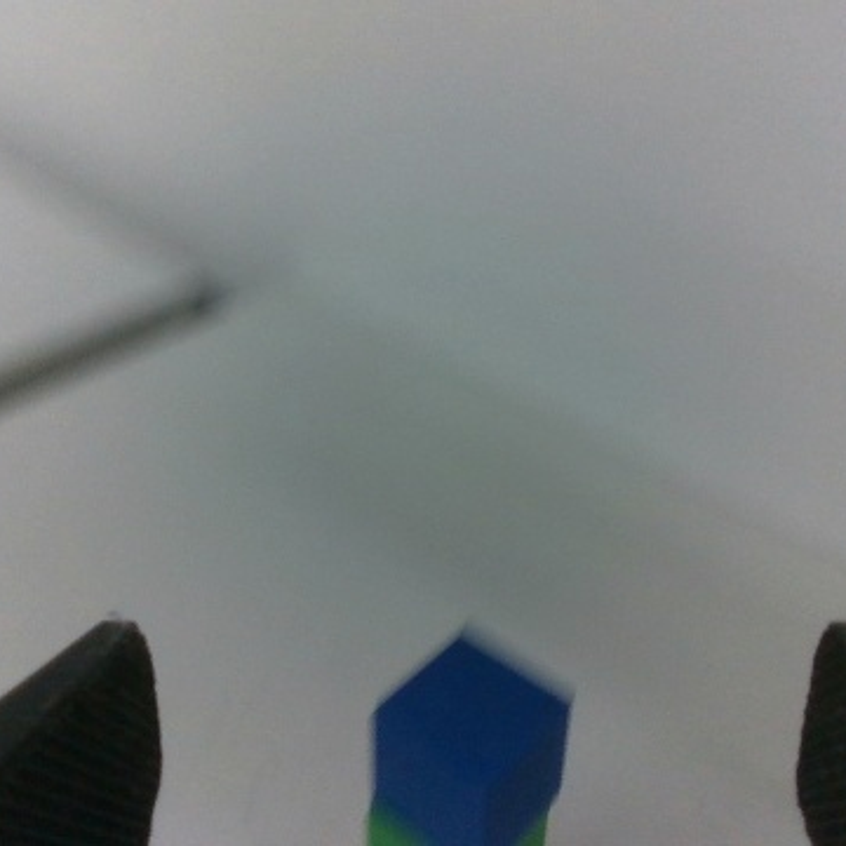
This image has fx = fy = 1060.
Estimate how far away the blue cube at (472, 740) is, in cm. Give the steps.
Actual size ≈ 6.5 cm
Endpoints: (374, 735), (564, 745)
Apparent size = √((564 − 374)² + (745 − 735)²) = 190 px
Depth = focal length × actual size / apparent size = 1060 × 6.5 / 190 = 36.3 cm
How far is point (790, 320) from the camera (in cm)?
57.8
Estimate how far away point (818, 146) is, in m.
0.528
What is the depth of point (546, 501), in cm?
67.4
